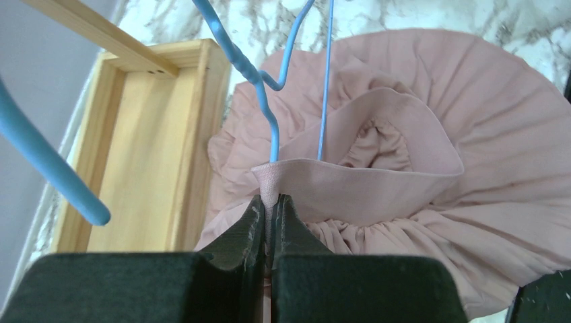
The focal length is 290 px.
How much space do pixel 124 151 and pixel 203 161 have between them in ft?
0.59

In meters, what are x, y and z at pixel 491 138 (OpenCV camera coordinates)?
(0.202, -0.026, 0.286)

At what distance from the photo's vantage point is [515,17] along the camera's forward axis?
31.3 cm

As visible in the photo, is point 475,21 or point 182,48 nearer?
point 475,21

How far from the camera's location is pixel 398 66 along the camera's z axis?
1.114ft

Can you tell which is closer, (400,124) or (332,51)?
(400,124)

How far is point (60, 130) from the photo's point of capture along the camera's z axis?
22.25 inches

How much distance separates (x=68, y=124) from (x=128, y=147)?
19.9 centimetres

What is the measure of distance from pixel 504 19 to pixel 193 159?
1.301 ft

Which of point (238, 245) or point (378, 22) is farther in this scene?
point (378, 22)

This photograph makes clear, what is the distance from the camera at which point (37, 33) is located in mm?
497

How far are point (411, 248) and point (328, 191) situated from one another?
116 mm

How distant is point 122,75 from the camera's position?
0.52m

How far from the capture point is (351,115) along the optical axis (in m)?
0.29

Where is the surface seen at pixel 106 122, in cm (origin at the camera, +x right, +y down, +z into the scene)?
(-31.2, -7.3, 49.4)

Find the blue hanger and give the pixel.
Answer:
(275, 145)

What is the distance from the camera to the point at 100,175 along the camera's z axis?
1.607 ft

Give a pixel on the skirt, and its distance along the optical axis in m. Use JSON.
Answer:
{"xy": [471, 134], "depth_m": 0.292}

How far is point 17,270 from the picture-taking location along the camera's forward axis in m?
0.55
